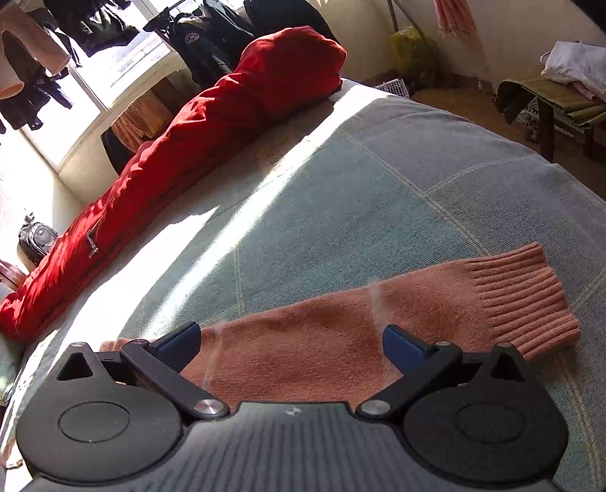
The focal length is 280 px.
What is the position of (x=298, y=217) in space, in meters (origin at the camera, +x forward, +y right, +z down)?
(0.287, 0.006, -0.044)

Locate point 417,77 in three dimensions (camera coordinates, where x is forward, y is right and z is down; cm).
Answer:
(145.2, 82.9, -122.0)

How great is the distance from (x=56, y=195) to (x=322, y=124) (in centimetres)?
259.3

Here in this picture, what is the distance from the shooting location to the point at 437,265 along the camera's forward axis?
0.549 feet

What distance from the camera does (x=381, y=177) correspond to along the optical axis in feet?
0.861

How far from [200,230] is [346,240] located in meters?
0.242

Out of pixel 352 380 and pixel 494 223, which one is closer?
pixel 352 380

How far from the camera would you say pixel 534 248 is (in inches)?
5.22

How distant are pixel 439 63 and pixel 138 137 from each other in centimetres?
197.4

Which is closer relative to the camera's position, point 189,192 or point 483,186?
point 483,186

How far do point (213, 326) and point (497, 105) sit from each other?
913mm

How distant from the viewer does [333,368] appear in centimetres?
15.6

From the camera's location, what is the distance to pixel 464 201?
0.630 feet

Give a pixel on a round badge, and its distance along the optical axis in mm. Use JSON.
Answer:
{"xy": [192, 38], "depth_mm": 913}

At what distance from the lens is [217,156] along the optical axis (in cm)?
54.5

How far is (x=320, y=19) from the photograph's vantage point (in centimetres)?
121.0

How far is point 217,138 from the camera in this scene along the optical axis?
20.51 inches

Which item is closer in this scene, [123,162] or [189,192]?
[189,192]
